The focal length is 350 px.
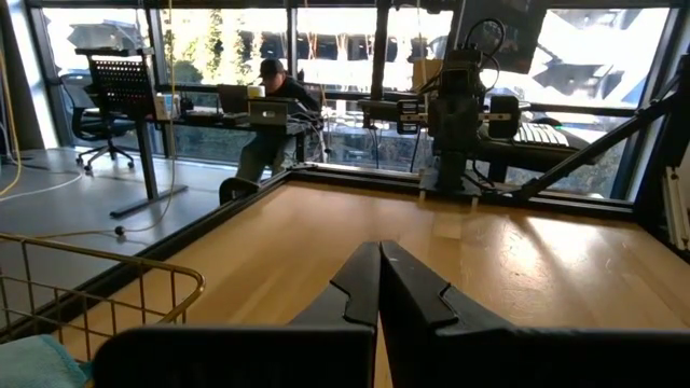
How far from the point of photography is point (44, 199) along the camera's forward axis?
278.3 centimetres

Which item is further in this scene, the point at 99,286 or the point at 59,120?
the point at 59,120

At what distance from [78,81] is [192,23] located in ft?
5.04

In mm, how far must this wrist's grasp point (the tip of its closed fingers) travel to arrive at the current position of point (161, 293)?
366

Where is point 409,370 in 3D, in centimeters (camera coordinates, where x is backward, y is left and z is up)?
(-7.0, -1.2, -3.5)

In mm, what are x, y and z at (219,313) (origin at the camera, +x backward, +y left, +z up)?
(-362, 134, -121)

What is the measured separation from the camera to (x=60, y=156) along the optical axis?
12.914ft

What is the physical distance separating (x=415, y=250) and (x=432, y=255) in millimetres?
26

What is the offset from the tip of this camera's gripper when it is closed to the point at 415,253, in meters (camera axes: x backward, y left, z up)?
(-0.395, -0.087, -0.063)

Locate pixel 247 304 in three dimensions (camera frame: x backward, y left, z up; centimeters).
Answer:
(-37.8, 10.9, -11.6)

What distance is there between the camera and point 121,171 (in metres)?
3.54

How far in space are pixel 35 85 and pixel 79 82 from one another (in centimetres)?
49.5

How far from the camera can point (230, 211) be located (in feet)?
1.96

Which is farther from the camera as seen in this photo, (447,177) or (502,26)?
(502,26)

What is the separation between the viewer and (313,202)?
27.18 inches

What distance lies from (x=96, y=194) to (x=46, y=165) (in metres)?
1.25

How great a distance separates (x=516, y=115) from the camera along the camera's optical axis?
543mm

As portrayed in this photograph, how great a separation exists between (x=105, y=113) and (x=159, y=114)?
0.41 metres

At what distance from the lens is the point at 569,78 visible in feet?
9.47

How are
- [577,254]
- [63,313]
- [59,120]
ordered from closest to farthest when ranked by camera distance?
[63,313], [577,254], [59,120]

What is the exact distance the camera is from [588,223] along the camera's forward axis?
2.093 feet

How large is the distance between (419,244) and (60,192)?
138.62 inches

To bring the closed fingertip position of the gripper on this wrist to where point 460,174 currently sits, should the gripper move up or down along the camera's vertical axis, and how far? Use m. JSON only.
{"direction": "up", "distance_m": 0.067}

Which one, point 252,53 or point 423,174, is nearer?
point 423,174

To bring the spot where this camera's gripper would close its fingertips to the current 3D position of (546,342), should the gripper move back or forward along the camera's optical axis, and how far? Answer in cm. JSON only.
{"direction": "back", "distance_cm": 7.5}

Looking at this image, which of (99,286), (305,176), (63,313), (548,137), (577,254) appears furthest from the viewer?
(548,137)

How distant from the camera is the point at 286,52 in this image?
3.10 meters
